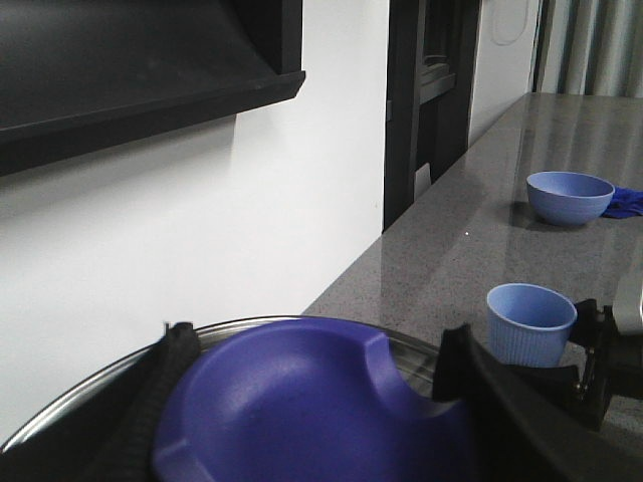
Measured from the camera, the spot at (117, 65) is twenty-eight centimetres away.
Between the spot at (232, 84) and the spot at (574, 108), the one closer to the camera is the spot at (232, 84).
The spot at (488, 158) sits one hundred thirty centimetres from the camera.
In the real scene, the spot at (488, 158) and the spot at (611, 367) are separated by ninety-five centimetres, point to point.
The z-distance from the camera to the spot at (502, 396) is eight centimetres.
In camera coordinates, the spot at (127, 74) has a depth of twenty-nine centimetres.
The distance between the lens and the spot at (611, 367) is forty-two centimetres.
